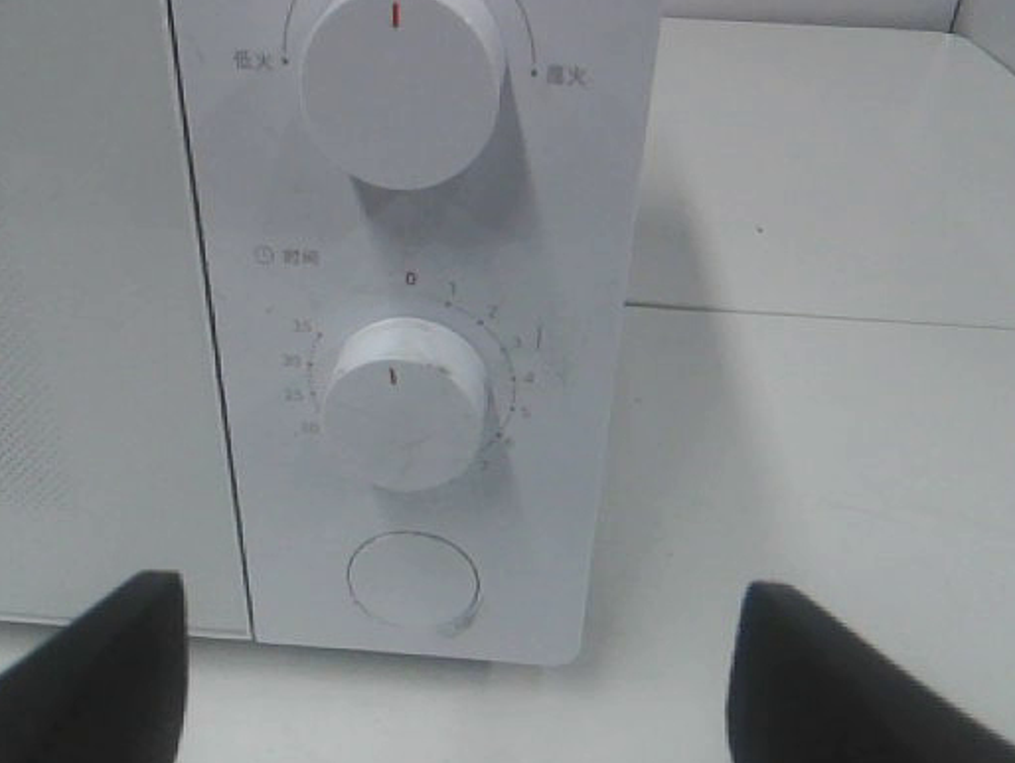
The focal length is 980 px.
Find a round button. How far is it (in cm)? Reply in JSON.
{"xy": [403, 60], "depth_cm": 17.5}
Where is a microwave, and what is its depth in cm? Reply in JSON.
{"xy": [234, 250], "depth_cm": 21.5}
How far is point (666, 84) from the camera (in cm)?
77.6
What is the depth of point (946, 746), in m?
0.081
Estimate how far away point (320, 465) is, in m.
0.246
